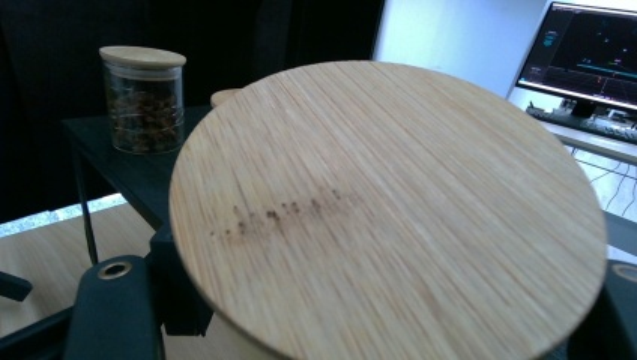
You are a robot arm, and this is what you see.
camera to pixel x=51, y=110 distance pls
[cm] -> Roughly 104.7 centimetres.
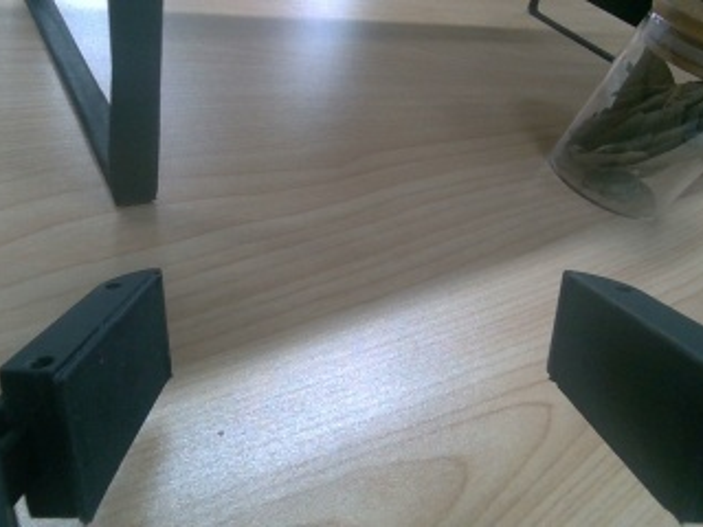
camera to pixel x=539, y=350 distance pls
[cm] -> Roughly 16.7 centimetres.
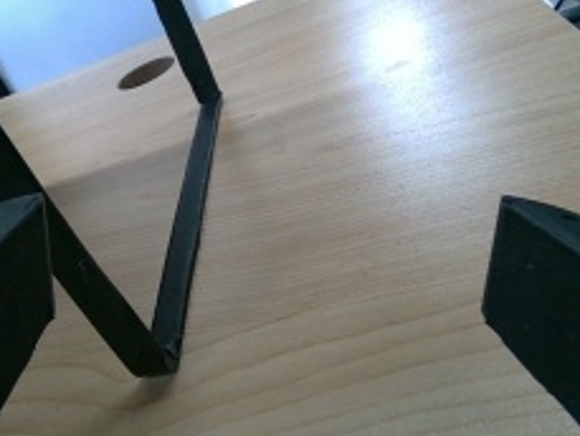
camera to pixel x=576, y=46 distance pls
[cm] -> Roughly 24.6 centimetres.
